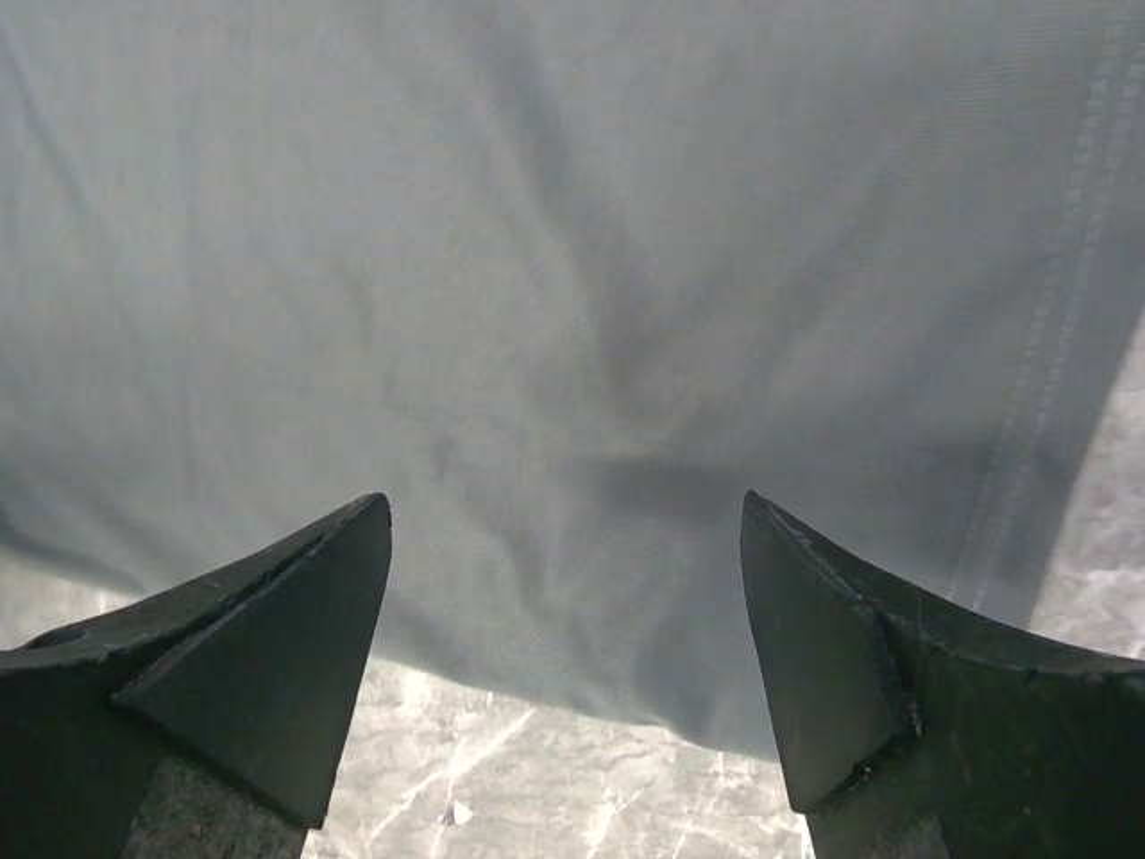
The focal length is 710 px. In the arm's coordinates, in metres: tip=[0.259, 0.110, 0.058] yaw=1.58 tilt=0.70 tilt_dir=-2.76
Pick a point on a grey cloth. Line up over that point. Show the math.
Grey cloth: pixel (555, 272)
Going straight down, the gripper lands at: (622, 453)
Error right in the image ~ -0.019 m
Error up in the image ~ 0.049 m
Image right, in the arm's axes = (cos(yaw), sin(yaw)) = (cos(1.58), sin(1.58)) = (-0.009, 1.000)
Image up, in the arm's axes = (-sin(yaw), cos(yaw)) = (-1.000, -0.009)
Move = error right * image right + error up * image up = -0.019 * (-0.009, 1.000) + 0.049 * (-1.000, -0.009) = (-0.049, -0.019) m
Goal = tip + move = (0.259, 0.110) + (-0.049, -0.019) = (0.210, 0.091) m
Length of the move = sqrt((-0.049)**2 + (-0.019)**2) = 0.053 m
Lined up already (within 0.02 m)? 0.053 >= 0.02, so no
